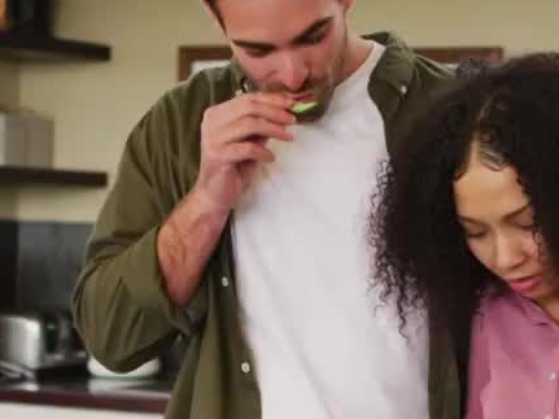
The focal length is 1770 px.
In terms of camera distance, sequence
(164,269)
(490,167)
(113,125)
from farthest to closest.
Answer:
(113,125), (164,269), (490,167)

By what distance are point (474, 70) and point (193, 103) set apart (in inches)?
19.6

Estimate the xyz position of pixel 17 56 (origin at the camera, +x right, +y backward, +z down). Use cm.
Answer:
(-75, -513, -44)

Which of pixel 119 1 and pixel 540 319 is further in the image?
pixel 119 1

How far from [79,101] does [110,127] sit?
0.43ft

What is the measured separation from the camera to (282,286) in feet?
7.45

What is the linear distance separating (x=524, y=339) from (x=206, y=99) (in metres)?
0.62

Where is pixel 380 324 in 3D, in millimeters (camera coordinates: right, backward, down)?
(128, -2229, 146)

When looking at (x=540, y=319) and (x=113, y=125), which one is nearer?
(x=540, y=319)

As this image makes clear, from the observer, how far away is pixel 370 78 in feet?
7.70

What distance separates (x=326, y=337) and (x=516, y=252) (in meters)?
0.43

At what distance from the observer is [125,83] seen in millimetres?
5113

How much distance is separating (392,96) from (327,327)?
1.06ft

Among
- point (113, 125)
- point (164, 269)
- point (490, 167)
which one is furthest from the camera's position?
point (113, 125)

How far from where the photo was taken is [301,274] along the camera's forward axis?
2270 millimetres

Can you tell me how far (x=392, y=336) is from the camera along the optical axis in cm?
223

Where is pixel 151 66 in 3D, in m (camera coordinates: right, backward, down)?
(-0.36, -5.07, -0.40)

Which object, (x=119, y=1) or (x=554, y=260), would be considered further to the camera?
(x=119, y=1)

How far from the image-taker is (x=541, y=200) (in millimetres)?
1860

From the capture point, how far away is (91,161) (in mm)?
5163

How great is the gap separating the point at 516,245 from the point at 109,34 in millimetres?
3404

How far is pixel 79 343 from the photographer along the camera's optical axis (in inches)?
197

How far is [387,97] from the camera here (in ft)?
7.63
